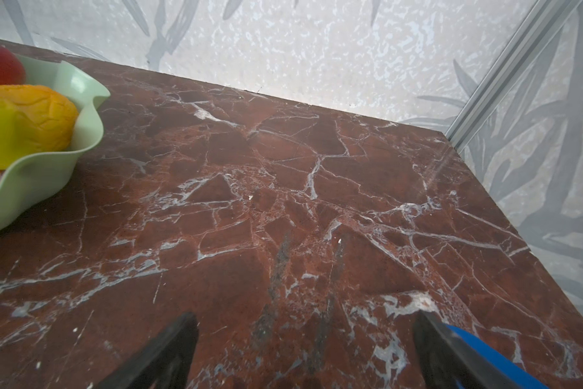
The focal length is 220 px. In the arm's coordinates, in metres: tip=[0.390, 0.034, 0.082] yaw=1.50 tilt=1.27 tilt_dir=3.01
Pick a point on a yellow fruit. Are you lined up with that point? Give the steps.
Yellow fruit: pixel (48, 131)
Going straight down, the gripper lands at: (280, 363)
Error right in the image ≈ -0.193 m
Error up in the image ≈ 0.124 m
Image right, in the arm's axes = (cos(yaw), sin(yaw)) = (cos(1.50), sin(1.50)) = (0.071, 0.997)
Image up, in the arm's axes = (-sin(yaw), cos(yaw)) = (-0.997, 0.071)
Move = error right · image right + error up · image up = -0.193 · (0.071, 0.997) + 0.124 · (-0.997, 0.071) = (-0.137, -0.184) m
Target = tip + move = (0.390, 0.034) + (-0.137, -0.184) = (0.253, -0.150) m
Distance to move = √((-0.137)² + (-0.184)²) = 0.229 m
Lined up (within 0.02 m)? 0.229 ≥ 0.02, so no
